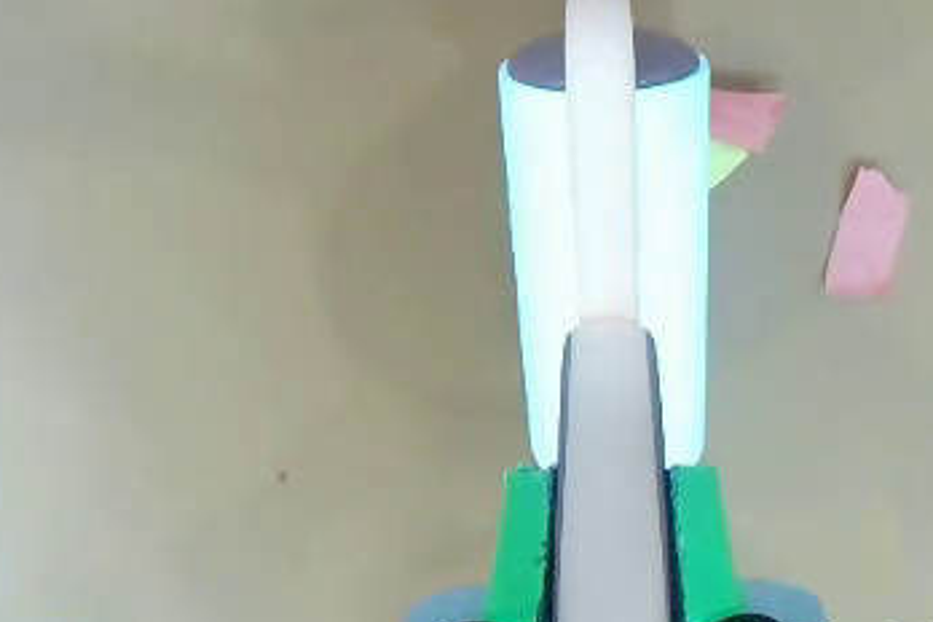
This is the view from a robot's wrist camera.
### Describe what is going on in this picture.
A bright, pale blue-white cylinder with a dark grey end lies just beyond green pieces at the bottom edge, with a long pale strip running over its middle. Pink scraps and a bit of yellow-green lie to the right on a plain beige-grey surface.

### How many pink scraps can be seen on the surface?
Two

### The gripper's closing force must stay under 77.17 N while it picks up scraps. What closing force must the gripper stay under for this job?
The closing force must stay under 77.17 N.

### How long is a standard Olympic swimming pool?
50 metres

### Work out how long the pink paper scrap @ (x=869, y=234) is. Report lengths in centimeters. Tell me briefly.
I'd say 3.6 cm.

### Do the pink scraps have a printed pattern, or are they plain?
They look plain

